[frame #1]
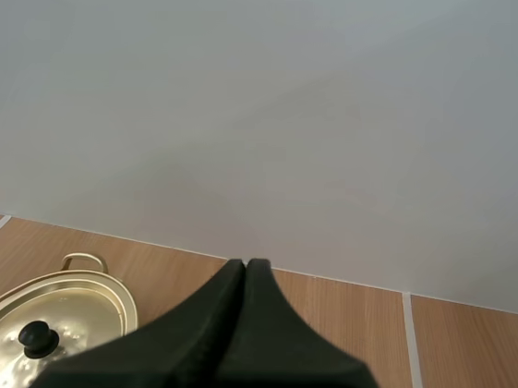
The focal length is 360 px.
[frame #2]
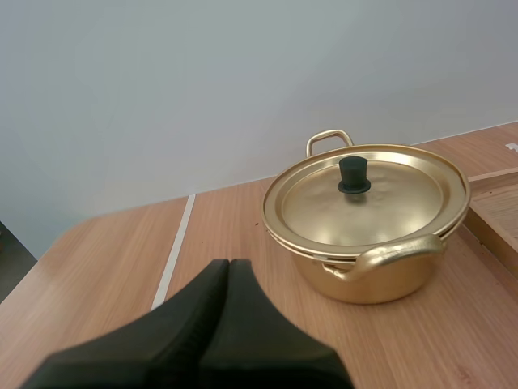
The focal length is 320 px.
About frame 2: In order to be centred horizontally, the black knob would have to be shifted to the left.
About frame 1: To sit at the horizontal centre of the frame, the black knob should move right.
